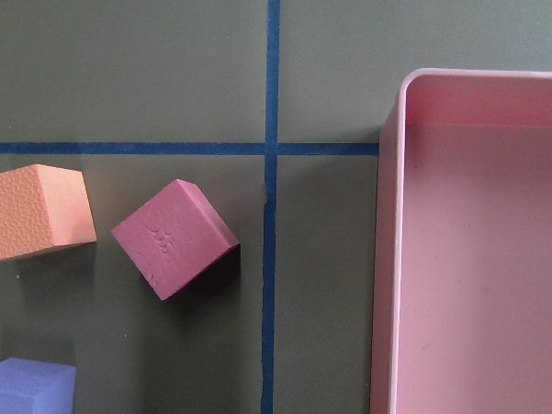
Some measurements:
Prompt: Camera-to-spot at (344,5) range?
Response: Around 13.7 inches.

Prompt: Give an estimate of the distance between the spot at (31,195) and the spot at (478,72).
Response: Best guess: 11.8 inches.

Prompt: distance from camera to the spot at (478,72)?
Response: I'd estimate 9.5 inches.

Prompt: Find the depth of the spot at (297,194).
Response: About 13.7 inches.

